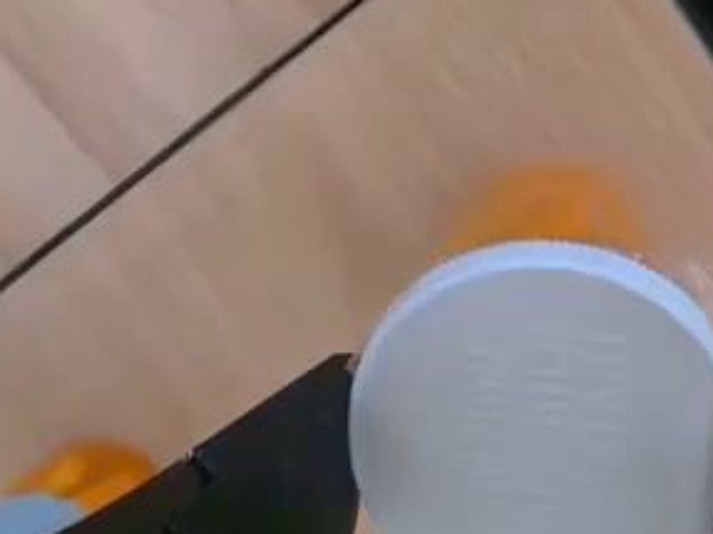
1. Which one is more distant from the lens: the white cap at (540,453) or the spot at (517,222)?
spot at (517,222)
2. I'm checking: the spot at (418,142) further than 300 mm from the camera?
no
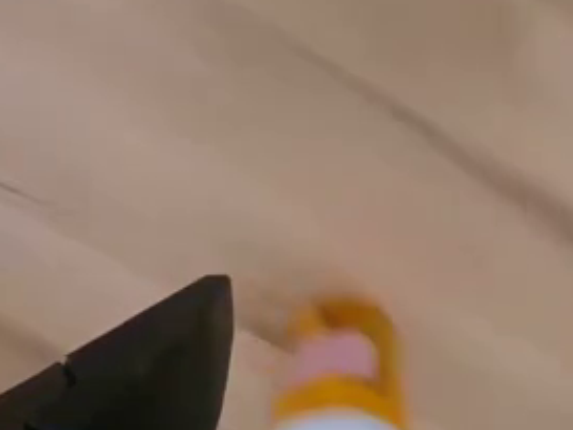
3. Which one is more distant from the lens: the spot at (51,380) or the spot at (443,101)?
spot at (443,101)
4. I'm checking: the spot at (64,13) further than 340 mm from the camera?
no
